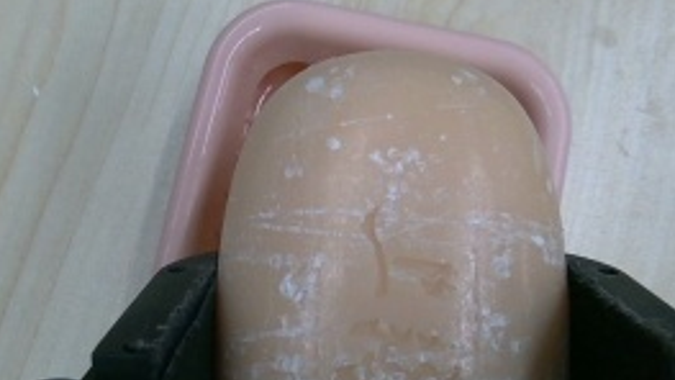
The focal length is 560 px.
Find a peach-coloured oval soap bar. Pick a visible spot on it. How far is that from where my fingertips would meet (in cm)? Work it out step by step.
Where the fingertips would meet: pixel (383, 294), depth ≈ 11.4 cm
Peach-coloured oval soap bar: pixel (393, 278), depth ≈ 7.5 cm
Forward = object depth - fingertip depth = 7.5 - 11.4 = -3.9 cm
Right of the fingertips ≈ -0.2 cm
Down from the fingertips ≈ -0.5 cm
Straight-line distance = sqrt(forward^2 + right^2 + down^2) = sqrt((-3.9)^2 + (-0.2)^2 + (-0.5)^2) = 3.9 cm
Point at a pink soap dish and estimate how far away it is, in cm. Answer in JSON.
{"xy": [293, 32], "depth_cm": 12.9}
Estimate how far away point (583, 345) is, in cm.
8.6
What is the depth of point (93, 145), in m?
0.158
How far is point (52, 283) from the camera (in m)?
0.156
